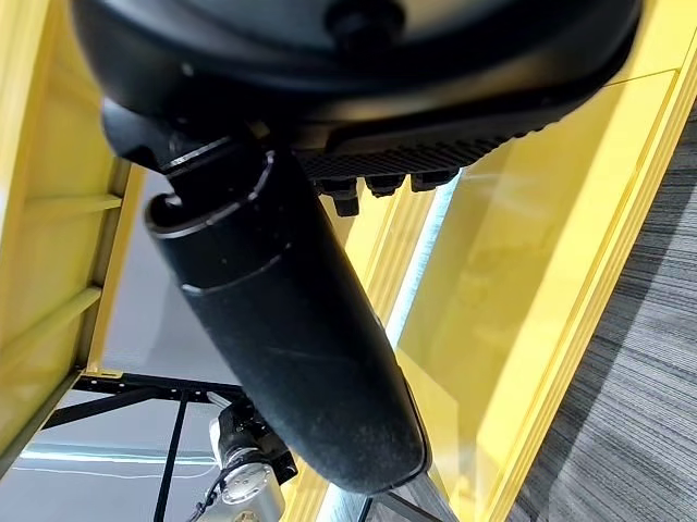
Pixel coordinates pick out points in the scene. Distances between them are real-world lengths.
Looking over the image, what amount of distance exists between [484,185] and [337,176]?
0.740 metres

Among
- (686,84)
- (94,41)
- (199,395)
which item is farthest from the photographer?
(199,395)

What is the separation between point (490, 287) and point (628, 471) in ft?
1.215

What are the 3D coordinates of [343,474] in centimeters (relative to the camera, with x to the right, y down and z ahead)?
(-0.1, 5.4, 8.6)

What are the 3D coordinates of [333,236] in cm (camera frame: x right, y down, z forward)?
(-0.3, -0.7, 7.0)

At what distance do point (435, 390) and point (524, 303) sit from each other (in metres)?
0.274

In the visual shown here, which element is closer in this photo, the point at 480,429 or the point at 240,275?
the point at 240,275

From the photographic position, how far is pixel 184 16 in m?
0.042

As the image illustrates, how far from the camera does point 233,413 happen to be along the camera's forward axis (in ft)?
1.463

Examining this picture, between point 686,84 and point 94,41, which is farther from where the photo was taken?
point 686,84

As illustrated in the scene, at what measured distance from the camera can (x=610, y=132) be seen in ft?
1.644

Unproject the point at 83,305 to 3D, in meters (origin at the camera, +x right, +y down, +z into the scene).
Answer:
(-0.445, 0.058, 0.551)

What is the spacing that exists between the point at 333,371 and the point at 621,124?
638 millimetres

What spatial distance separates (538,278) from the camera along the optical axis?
0.543 metres

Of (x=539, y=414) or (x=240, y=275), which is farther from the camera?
(x=539, y=414)

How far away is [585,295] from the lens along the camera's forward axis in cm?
47.4

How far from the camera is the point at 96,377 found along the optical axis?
655 millimetres

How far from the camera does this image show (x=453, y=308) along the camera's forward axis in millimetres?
710

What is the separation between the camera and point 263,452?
402 mm

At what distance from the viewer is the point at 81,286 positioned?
0.558 m

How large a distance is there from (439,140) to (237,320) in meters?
0.056

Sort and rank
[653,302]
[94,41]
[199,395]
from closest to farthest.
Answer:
[94,41] → [653,302] → [199,395]

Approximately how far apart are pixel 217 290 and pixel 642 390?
74.2 centimetres
